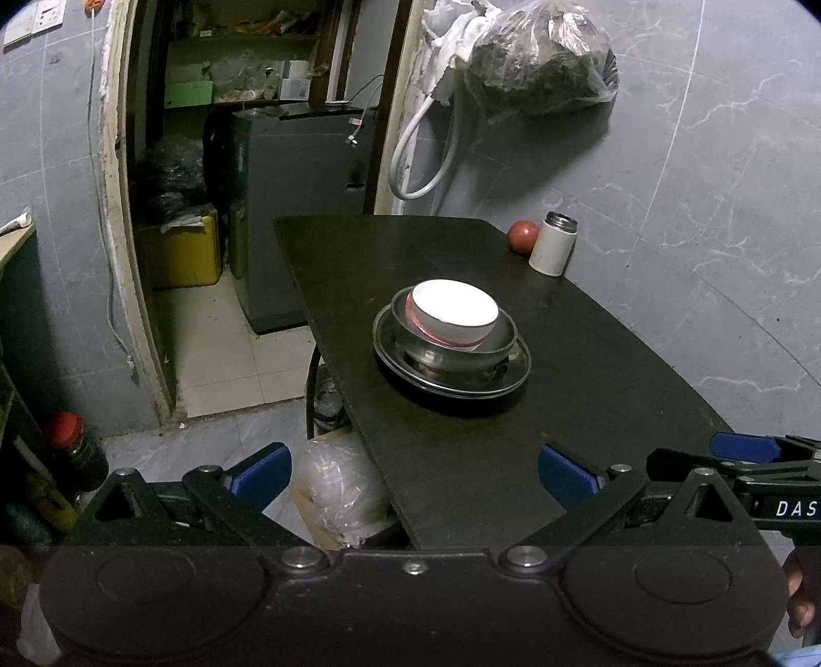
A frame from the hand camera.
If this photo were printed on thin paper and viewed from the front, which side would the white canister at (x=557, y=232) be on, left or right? right
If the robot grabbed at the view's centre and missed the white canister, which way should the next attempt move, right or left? right
